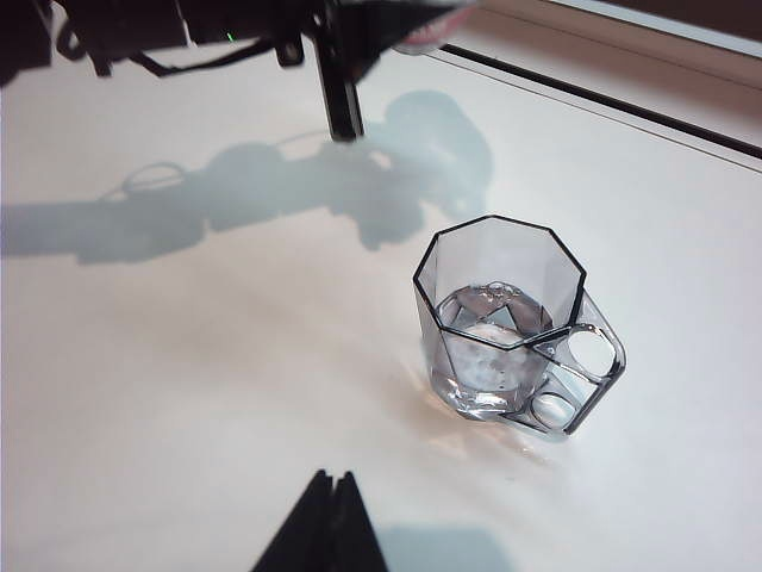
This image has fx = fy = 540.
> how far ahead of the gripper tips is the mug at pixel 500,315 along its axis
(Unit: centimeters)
About 22.1 cm
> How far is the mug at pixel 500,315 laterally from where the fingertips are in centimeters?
Right by 7.6 cm
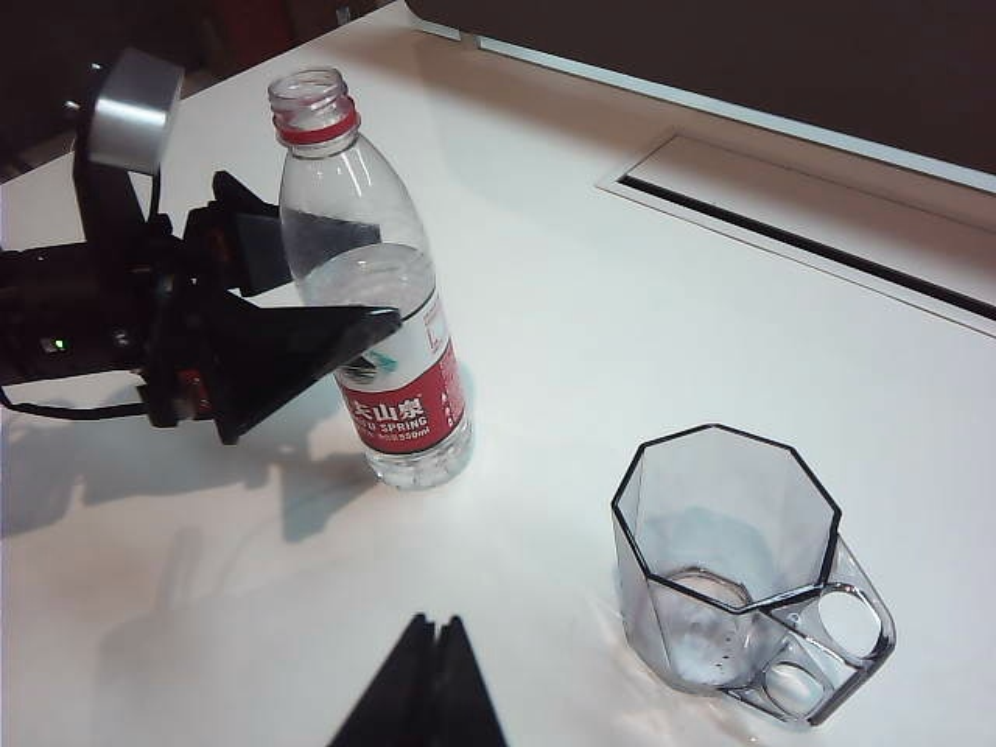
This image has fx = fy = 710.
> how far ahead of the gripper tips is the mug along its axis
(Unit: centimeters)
About 18.9 cm
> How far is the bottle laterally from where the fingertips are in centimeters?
Left by 4.4 cm
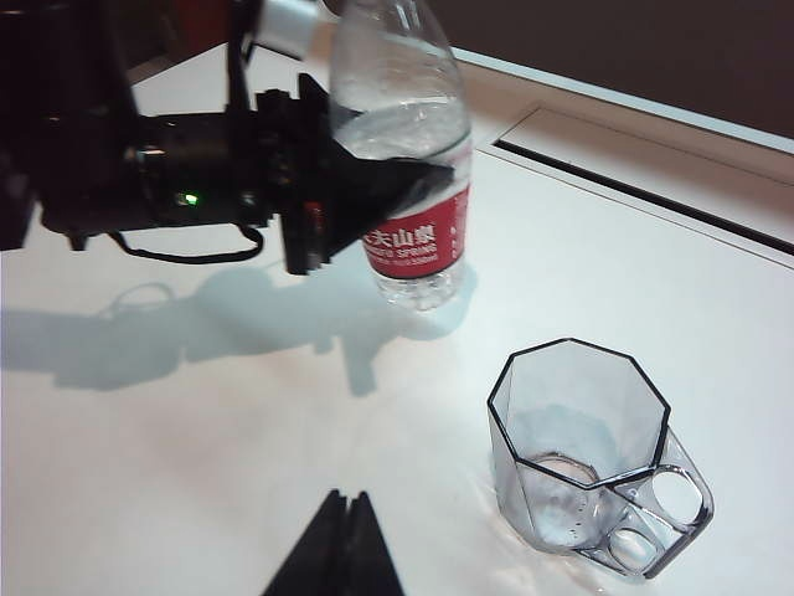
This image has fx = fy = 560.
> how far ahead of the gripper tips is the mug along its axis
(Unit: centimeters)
About 18.6 cm
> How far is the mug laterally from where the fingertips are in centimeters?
Right by 11.5 cm
